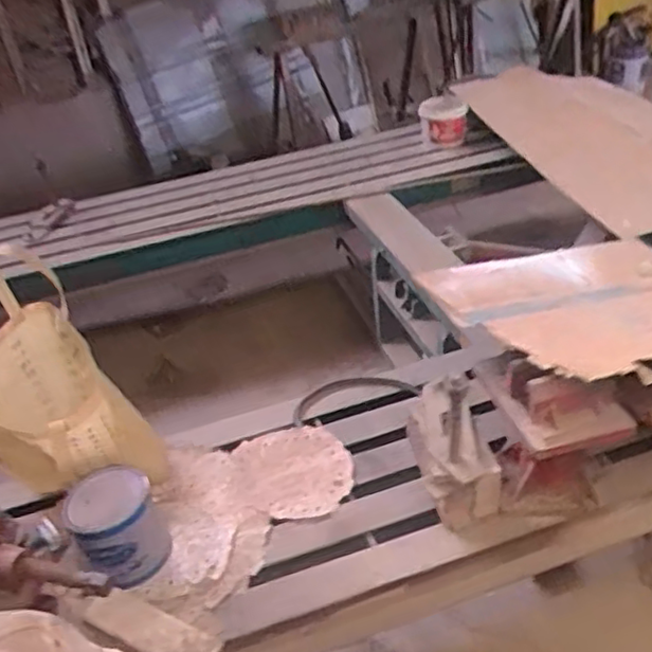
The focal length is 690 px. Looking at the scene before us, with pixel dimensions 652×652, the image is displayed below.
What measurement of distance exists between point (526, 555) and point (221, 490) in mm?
620

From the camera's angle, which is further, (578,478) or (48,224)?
(48,224)

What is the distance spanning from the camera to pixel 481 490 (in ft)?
4.309

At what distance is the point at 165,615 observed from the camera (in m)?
1.162

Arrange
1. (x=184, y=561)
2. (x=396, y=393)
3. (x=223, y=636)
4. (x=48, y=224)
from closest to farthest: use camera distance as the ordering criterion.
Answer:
(x=223, y=636)
(x=184, y=561)
(x=396, y=393)
(x=48, y=224)

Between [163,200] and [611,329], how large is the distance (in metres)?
2.050

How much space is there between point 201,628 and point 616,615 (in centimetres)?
112.9

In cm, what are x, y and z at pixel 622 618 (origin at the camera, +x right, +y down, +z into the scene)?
(74.2, 73.1, 172.7)

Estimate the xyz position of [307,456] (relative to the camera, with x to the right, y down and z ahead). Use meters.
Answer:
(-0.039, 0.277, 1.464)

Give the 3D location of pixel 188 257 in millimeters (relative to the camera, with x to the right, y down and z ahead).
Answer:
(-524, -261, 2644)

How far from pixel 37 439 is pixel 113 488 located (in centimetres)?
18.0

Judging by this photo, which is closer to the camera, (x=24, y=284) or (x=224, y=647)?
(x=224, y=647)

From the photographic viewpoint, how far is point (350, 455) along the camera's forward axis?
144.0 centimetres

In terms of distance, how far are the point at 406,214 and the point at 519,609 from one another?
4.473ft

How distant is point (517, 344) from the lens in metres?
1.182

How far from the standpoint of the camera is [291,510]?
137.2cm

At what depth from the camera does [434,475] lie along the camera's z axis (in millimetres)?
1213

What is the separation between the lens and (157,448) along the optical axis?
4.485ft

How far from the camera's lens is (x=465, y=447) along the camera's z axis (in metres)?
1.229

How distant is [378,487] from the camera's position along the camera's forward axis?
1.393 meters

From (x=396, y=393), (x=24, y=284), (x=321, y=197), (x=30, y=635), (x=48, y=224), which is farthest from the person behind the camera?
(x=321, y=197)

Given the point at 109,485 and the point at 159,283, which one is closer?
the point at 109,485

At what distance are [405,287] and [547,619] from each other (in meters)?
1.111
